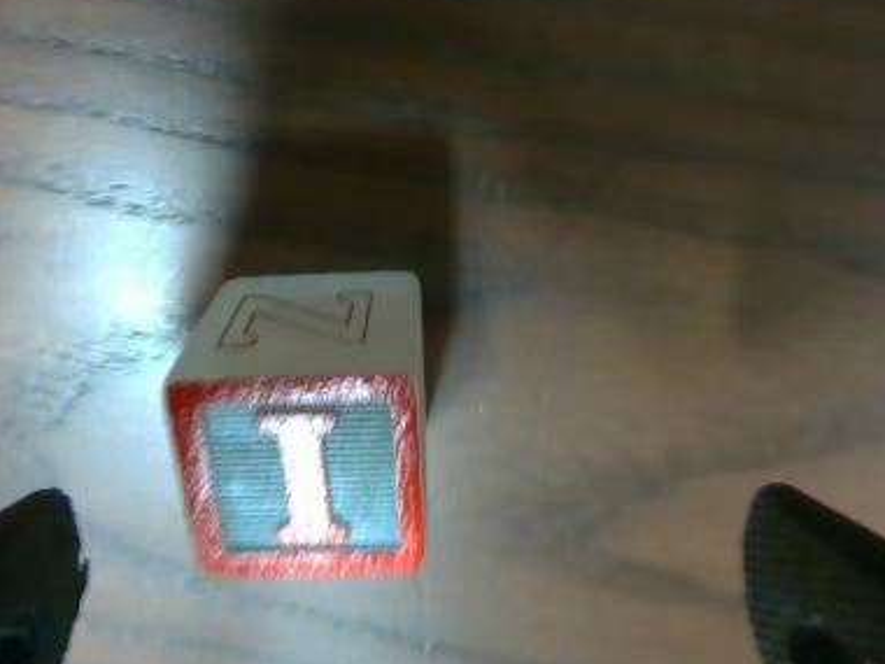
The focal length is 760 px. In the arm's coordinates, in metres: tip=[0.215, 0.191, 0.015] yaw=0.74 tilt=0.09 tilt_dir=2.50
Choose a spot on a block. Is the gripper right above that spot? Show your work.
Block: pixel (296, 378)
Where the gripper would land: (399, 546)
Offset right in the image: about -0.011 m
Offset up in the image: about 0.025 m
Image right, in the arm's axes = (cos(yaw), sin(yaw)) = (cos(0.74), sin(0.74)) = (0.738, 0.674)
Image up, in the arm's axes = (-sin(yaw), cos(yaw)) = (-0.674, 0.738)
Move = offset right * image right + offset up * image up = -0.011 * (0.738, 0.674) + 0.025 * (-0.674, 0.738) = (-0.025, 0.011) m
New position = tip + move = (0.215, 0.191) + (-0.025, 0.011) = (0.190, 0.202) m
Length of the move = sqrt((-0.025)^2 + 0.011^2) = 0.027 m
Lined up (within 0.02 m)? 0.027 >= 0.02, so no
